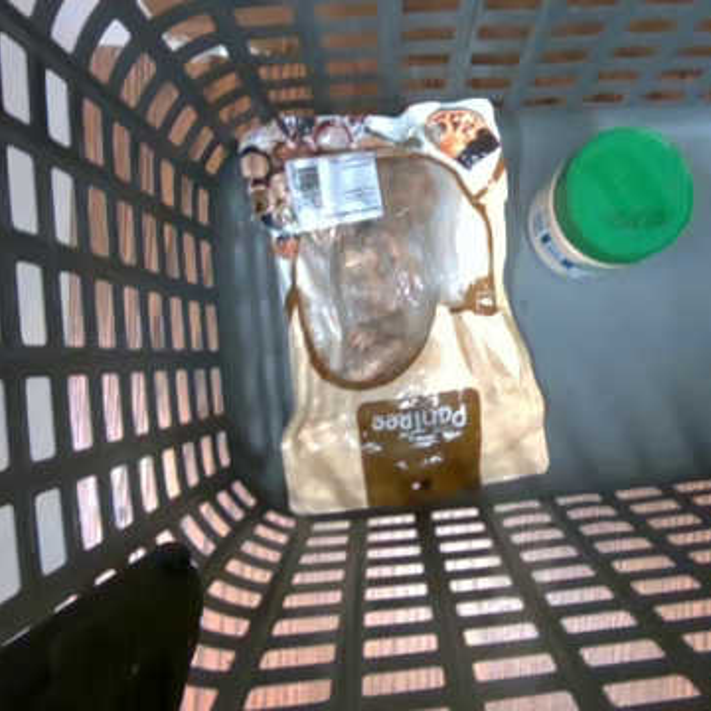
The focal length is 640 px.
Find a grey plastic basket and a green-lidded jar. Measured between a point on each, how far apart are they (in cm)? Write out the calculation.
Grey plastic basket: at (52, 395), depth ≈ 20.4 cm
Green-lidded jar: at (609, 214), depth ≈ 31.4 cm
Gap in the image plane ≈ 22.2 cm
Depth gap = 31.4 - 20.4 = 11.0 cm
Total distance = sqrt(gap in the image plane^2 + depth gap^2) = sqrt(22.2^2 + 11.0^2) = 24.8 cm
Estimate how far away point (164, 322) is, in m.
0.294
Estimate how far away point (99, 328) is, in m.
0.236
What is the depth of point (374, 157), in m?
0.357
